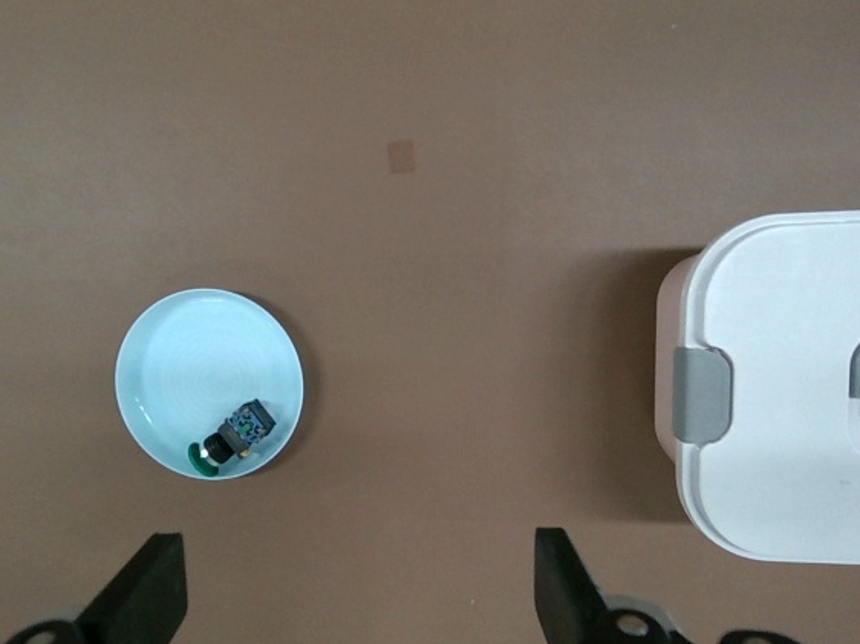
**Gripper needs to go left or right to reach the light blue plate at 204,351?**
Left.

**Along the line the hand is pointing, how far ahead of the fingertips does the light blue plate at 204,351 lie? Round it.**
41 cm.

